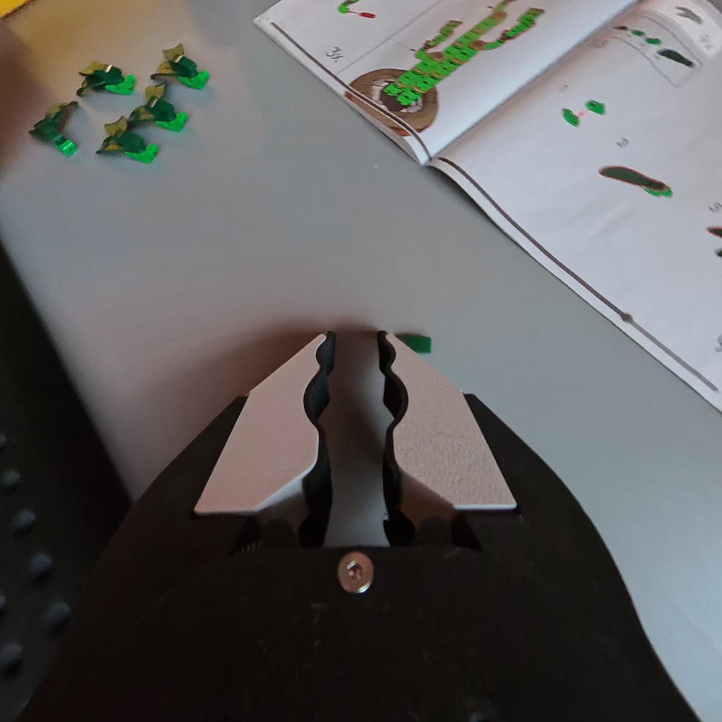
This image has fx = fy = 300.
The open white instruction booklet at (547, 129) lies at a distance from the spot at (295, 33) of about 19.8 centimetres.
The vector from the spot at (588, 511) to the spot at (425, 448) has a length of 10.0 centimetres.
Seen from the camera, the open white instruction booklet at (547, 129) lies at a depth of 17.0 centimetres.
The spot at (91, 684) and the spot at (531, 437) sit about 14.8 centimetres from each other.
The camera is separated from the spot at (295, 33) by 22.4 centimetres.
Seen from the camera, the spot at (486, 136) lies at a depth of 17.4 centimetres.
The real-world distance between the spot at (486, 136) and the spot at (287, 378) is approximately 18.1 centimetres.
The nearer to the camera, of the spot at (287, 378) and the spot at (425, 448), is the spot at (425, 448).
